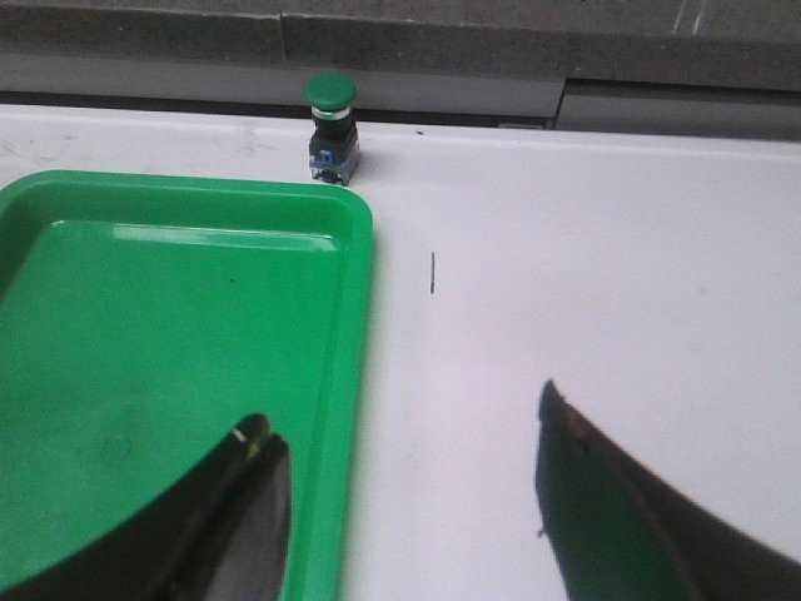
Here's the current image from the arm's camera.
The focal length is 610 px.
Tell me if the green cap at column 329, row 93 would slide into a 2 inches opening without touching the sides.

Yep

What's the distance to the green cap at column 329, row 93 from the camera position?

43.7 centimetres

